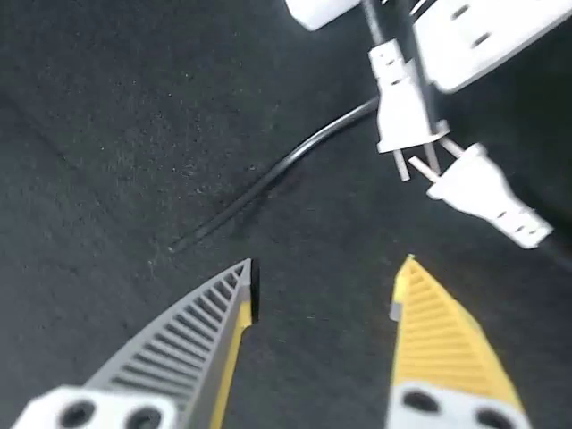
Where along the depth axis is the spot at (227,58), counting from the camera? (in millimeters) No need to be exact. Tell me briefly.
Roughly 202 millimetres.
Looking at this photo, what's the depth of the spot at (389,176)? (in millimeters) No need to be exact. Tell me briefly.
It's about 174 millimetres away.
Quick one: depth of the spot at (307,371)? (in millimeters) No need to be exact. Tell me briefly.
The spot at (307,371) sits about 201 millimetres away.
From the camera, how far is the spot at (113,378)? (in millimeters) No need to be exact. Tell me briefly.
80 millimetres.
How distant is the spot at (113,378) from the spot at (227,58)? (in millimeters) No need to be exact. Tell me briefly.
I'd say 163 millimetres.
